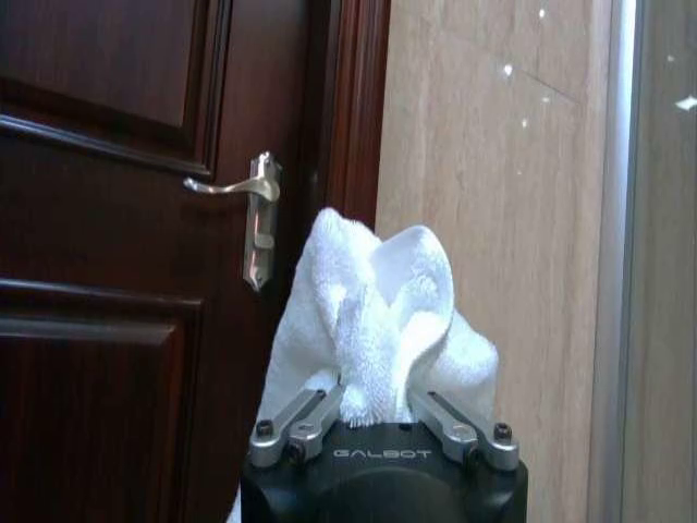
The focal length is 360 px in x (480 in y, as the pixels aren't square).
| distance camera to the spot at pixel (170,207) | 479 mm |
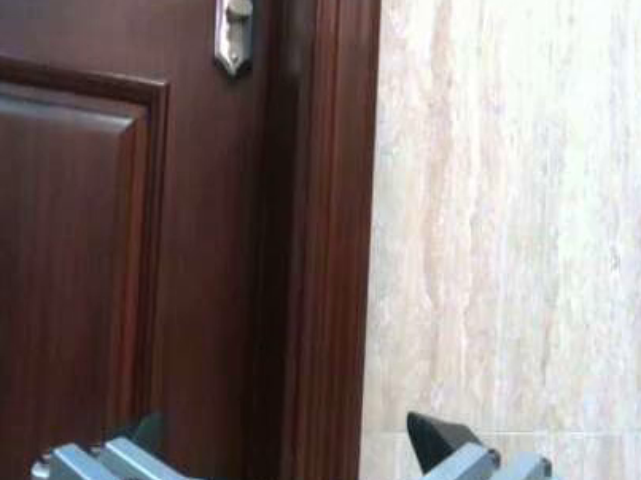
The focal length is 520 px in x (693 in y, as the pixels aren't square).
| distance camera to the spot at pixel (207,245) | 580 mm |
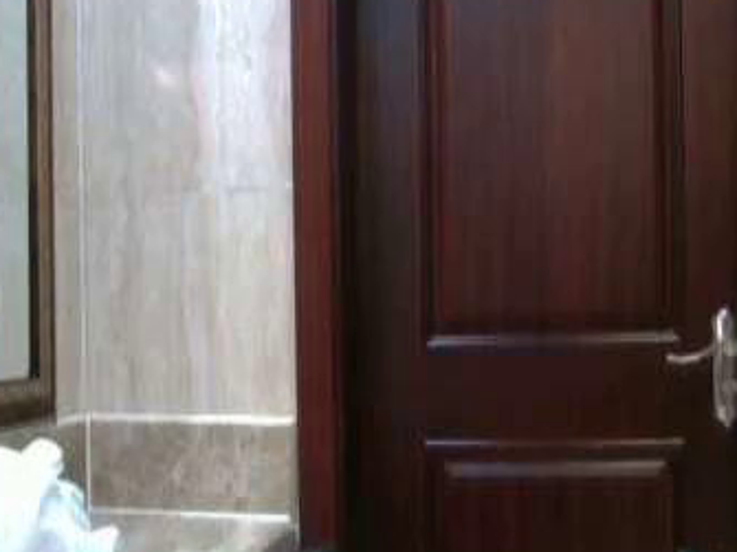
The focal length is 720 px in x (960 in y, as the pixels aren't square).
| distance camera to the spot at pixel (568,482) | 1205 mm |
